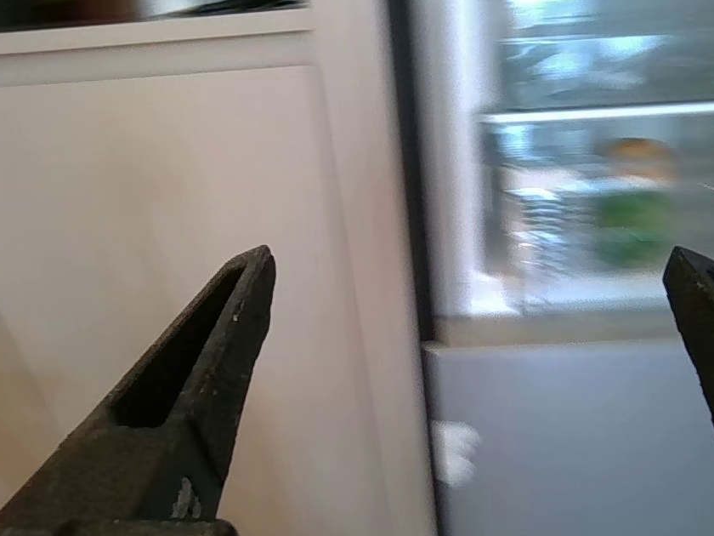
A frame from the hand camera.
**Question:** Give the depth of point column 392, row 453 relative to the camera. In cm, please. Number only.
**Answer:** 72.7

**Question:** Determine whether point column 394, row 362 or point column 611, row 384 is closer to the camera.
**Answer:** point column 611, row 384

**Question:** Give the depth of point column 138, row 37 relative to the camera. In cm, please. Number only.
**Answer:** 52.8

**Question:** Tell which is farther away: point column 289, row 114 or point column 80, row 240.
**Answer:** point column 80, row 240

